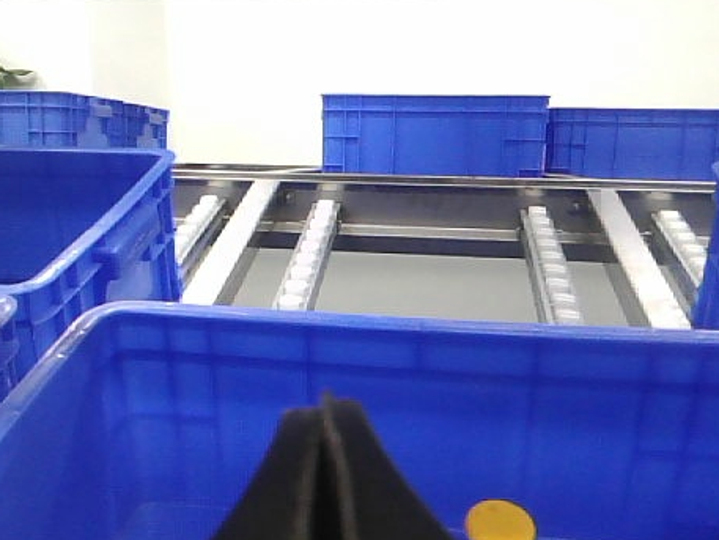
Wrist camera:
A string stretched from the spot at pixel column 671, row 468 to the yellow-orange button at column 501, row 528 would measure 13.0cm.
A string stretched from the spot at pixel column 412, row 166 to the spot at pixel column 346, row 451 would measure 145.0cm.
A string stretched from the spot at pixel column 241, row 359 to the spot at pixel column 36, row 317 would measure 15.2cm.
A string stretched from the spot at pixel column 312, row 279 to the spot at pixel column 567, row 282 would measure 29.4cm.
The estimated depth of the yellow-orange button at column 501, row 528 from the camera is 44.5cm.
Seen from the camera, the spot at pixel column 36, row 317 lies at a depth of 52.7cm.
